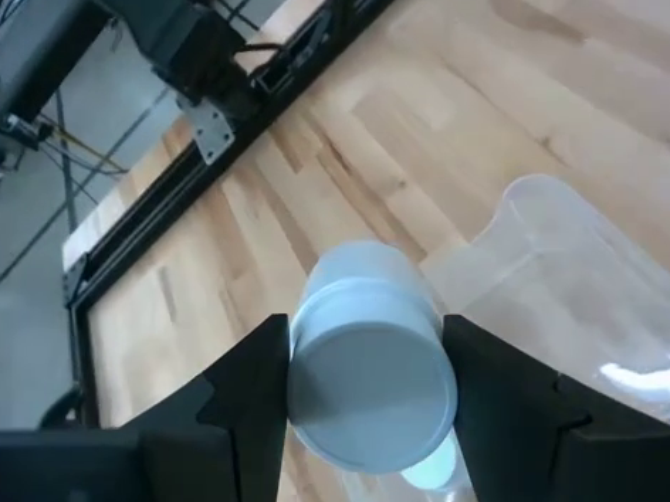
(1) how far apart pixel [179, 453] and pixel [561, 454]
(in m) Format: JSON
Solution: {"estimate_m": 0.048}
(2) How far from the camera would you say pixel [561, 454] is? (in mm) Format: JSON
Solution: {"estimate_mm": 61}
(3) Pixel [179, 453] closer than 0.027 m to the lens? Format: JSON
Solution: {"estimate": false}
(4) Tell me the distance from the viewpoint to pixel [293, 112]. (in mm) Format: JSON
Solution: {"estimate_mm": 570}
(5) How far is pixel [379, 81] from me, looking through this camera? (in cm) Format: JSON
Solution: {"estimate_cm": 50.5}
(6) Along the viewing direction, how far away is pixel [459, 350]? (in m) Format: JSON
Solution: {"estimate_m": 0.092}
